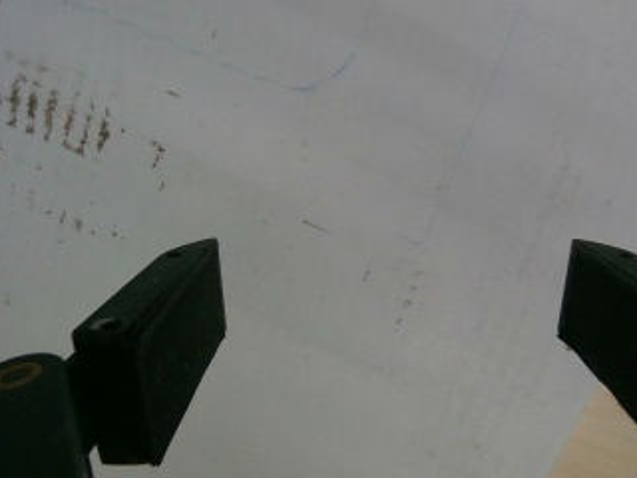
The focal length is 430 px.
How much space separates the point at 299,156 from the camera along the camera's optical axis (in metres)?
0.239

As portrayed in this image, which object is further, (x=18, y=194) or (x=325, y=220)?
(x=18, y=194)

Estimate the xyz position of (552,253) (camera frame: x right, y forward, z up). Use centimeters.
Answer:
(12.6, 22.3, -0.8)

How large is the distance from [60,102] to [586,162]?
29.1 cm

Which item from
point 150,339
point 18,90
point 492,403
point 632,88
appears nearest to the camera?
point 150,339

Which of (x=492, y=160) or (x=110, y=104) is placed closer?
(x=492, y=160)

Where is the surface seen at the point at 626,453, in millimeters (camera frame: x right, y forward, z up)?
(178, 235, -124)

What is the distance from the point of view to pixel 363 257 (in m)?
0.240

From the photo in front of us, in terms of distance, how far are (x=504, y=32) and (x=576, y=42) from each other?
0.036 metres

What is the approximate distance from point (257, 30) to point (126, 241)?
141 millimetres

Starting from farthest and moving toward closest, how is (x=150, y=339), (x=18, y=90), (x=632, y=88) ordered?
(x=18, y=90)
(x=632, y=88)
(x=150, y=339)

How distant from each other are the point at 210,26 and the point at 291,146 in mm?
77

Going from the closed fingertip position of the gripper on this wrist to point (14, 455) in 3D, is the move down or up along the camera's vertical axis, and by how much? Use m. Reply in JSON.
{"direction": "down", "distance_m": 0.019}

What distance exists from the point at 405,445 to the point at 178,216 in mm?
187

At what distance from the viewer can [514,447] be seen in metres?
0.240

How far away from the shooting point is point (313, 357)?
25.2 cm

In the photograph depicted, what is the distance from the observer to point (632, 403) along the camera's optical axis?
0.074 metres

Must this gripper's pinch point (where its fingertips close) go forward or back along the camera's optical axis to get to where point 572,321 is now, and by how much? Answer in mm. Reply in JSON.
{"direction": "back", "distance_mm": 20}

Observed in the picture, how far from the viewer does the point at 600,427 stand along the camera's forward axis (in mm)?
235

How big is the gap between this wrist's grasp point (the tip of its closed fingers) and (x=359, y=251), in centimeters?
12.9

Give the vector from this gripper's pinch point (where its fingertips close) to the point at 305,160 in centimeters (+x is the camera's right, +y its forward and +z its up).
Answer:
(-2.4, 12.7, 4.9)

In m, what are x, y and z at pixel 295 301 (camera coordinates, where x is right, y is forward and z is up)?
(-0.013, 0.250, -0.036)

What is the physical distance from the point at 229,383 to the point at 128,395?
0.670 ft

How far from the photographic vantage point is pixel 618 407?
0.233 m

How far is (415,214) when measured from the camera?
233 mm

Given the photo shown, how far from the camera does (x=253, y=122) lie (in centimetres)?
24.0

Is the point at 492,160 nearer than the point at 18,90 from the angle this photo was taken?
Yes
